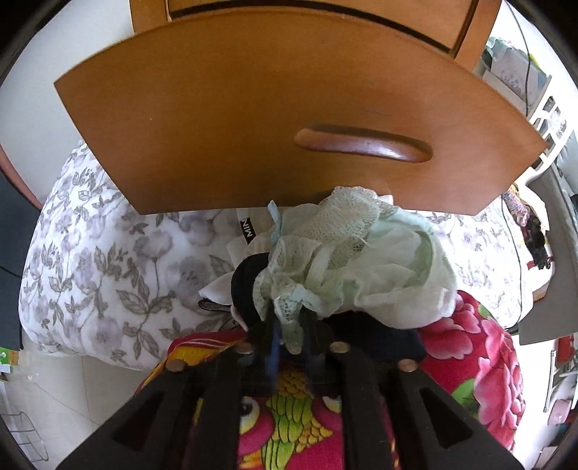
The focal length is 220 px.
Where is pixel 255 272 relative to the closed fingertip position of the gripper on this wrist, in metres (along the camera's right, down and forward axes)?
(-0.020, -0.019, 0.009)

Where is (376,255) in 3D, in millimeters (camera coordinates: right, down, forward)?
(46, 4, 109)

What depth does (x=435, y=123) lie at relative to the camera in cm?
9.9

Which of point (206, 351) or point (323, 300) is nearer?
point (323, 300)

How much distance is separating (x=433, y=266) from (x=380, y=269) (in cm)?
3.0

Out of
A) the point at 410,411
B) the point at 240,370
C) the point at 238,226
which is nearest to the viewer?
the point at 410,411

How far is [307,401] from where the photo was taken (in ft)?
0.309

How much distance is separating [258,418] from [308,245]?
93mm

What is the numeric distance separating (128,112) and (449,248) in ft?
1.492

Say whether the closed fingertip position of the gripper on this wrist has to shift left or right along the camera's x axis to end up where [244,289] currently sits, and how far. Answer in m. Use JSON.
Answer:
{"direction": "left", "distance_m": 0.026}

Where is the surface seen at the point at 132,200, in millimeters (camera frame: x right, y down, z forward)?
(-130, -40, 148)

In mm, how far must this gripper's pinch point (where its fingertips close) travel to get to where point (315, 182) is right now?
89

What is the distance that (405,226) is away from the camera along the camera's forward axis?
131mm

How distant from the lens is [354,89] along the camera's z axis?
0.086 metres

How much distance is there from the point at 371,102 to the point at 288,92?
4.4 centimetres

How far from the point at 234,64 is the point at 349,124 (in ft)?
0.229

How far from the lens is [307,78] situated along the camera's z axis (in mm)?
81

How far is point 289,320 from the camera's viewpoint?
104mm

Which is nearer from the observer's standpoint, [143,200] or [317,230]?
[317,230]

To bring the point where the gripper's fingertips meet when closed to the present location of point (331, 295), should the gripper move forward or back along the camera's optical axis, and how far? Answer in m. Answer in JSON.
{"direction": "back", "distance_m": 0.026}

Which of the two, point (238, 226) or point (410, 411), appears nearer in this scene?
point (410, 411)

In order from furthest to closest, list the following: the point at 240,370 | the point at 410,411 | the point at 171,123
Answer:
the point at 171,123 → the point at 240,370 → the point at 410,411

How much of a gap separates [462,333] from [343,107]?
0.171 metres

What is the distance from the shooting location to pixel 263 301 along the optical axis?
4.62 inches

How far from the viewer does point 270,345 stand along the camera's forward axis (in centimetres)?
8.0

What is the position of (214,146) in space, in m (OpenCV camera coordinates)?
(-0.044, -0.060, 0.116)

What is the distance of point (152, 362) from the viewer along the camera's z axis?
0.723 feet
